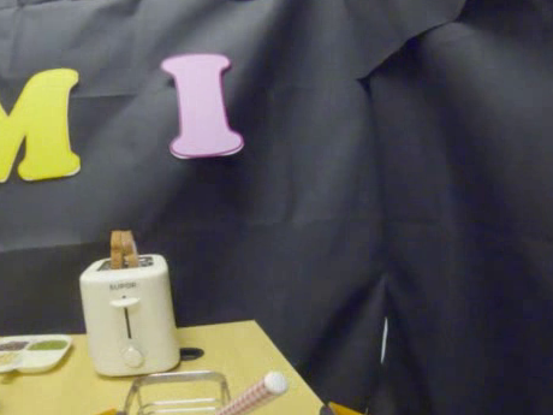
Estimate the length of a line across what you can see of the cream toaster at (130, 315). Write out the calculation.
Actual size ≈ 11.8 cm
Edge pixels: (84, 322), (173, 309)
Size in pixels = √((173 - 84)² + (322 - 309)²) = 90 px
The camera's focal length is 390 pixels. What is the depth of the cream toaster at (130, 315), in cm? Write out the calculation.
Distance from the camera = focal length · actual size / size in pixels = 390 · 11.8 / 90 = 51.1 cm
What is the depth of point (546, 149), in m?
0.39
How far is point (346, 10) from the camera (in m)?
0.79
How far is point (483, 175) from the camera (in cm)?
53.0
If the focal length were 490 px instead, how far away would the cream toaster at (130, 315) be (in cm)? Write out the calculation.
Distance from the camera = focal length · actual size / size in pixels = 490 · 11.8 / 90 = 64.2 cm
